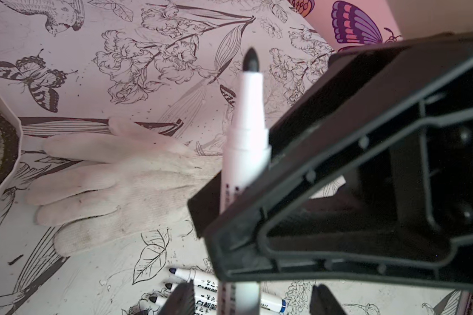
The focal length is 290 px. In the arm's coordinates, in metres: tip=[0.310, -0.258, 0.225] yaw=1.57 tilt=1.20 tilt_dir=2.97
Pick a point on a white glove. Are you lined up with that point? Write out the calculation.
White glove: pixel (125, 188)
Spot straight below the gripper: (254, 299)
Error right in the picture: about -0.063 m
Error up in the picture: about 0.135 m
Picture right, in the arm's axes = (cos(yaw), sin(yaw)) = (cos(1.57), sin(1.57)) = (0.001, 1.000)
Picture up, in the arm's axes = (-sin(yaw), cos(yaw)) = (-1.000, 0.001)
Move = error right * picture right + error up * picture up = -0.063 * (0.001, 1.000) + 0.135 * (-1.000, 0.001) = (-0.135, -0.063) m
New position = tip + move = (0.310, -0.258) + (-0.135, -0.063) = (0.175, -0.321) m
Length of the move = sqrt((-0.135)^2 + (-0.063)^2) = 0.149 m
Lined up (within 0.02 m)? 0.149 >= 0.02, so no
